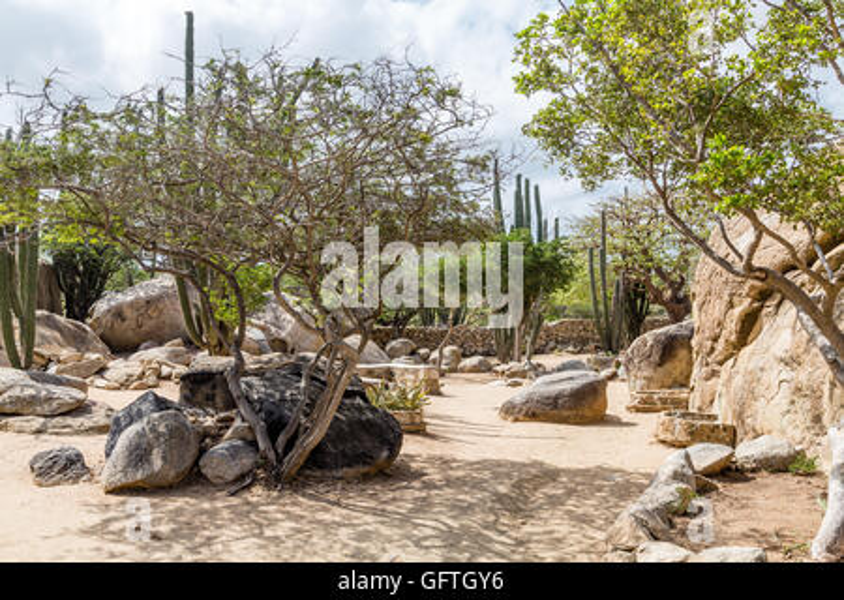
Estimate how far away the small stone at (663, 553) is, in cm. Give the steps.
Opposite edges: (634, 553), (692, 552)
Real span ≈ 38.1 cm
Span in the image = sqrt((692 - 634)^2 + (553 - 552)^2) = 58 px
Focal length ≈ 640 px
Depth = focal length * real span / span in the image = 640 * 38.1 / 58 = 420.4 cm
